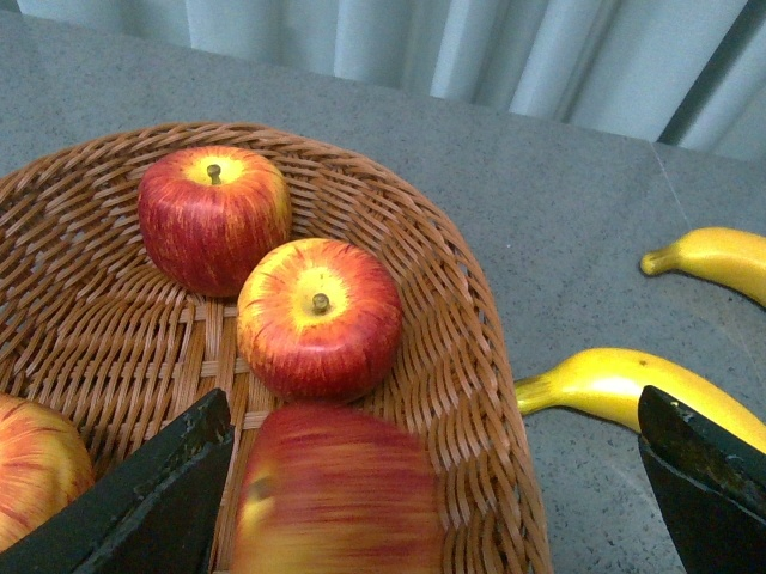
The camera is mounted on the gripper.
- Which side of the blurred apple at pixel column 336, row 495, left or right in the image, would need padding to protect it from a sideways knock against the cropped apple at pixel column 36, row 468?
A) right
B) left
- B) left
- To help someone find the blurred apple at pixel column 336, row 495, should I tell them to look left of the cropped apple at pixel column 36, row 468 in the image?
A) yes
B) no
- B) no
